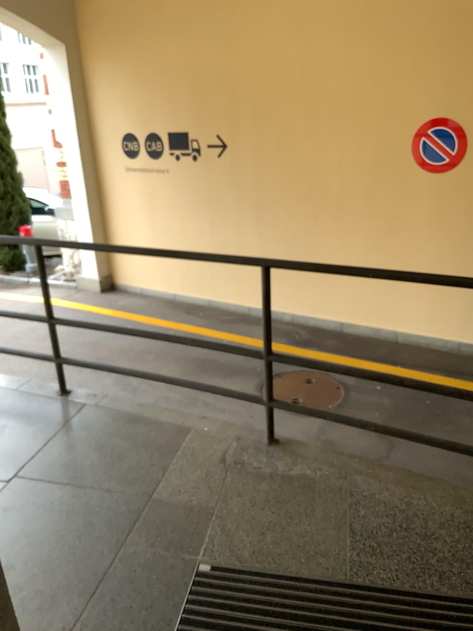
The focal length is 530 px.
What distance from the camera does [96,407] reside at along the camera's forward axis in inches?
119

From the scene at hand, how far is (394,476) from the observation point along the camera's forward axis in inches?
91.5

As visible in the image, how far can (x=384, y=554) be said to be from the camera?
75.4 inches

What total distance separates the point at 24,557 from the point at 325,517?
116 centimetres

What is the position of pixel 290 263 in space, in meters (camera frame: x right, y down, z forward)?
(0.23, -0.19, 2.22)

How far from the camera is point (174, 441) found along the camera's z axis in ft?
8.69

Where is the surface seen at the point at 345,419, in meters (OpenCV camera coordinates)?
(0.46, 0.46, 2.21)

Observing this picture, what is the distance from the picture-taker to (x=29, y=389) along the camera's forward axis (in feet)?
10.6

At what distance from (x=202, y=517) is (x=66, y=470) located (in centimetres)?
72

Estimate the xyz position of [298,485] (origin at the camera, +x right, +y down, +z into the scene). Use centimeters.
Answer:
(27, 77, 230)

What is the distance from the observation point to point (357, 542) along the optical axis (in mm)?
1978

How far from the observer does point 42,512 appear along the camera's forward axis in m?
2.19

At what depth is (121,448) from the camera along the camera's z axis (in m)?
2.60

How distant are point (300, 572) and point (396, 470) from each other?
74cm

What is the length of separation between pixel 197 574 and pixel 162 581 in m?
0.12

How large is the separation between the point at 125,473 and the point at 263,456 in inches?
25.3

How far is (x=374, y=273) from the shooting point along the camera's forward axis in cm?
223
